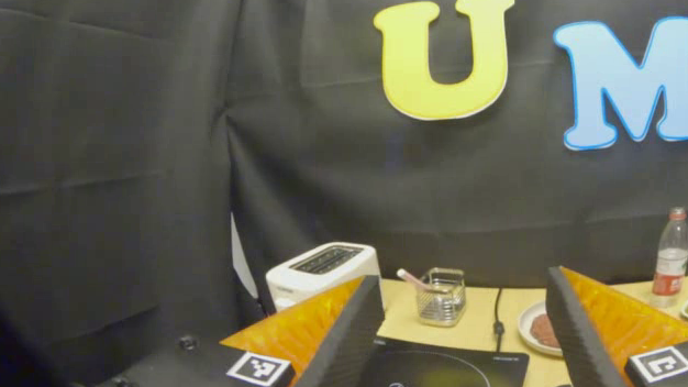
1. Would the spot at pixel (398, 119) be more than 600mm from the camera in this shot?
yep
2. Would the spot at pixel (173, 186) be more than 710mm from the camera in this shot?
yep
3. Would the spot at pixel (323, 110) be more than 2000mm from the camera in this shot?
nope
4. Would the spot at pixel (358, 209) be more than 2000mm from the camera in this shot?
nope
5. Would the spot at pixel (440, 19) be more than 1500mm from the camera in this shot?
nope
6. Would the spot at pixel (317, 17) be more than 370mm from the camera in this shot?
yep
